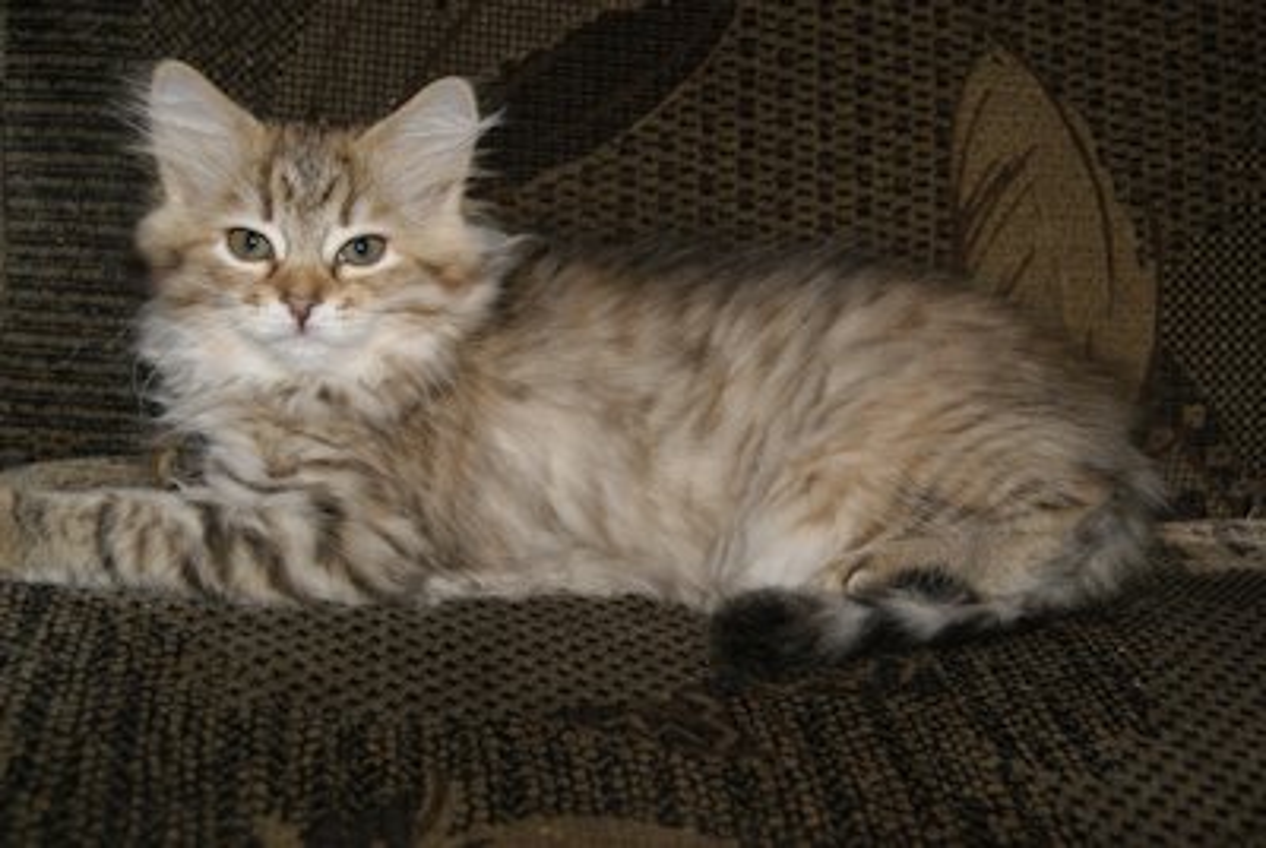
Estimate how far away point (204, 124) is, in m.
0.682
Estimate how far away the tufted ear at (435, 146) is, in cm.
69.5
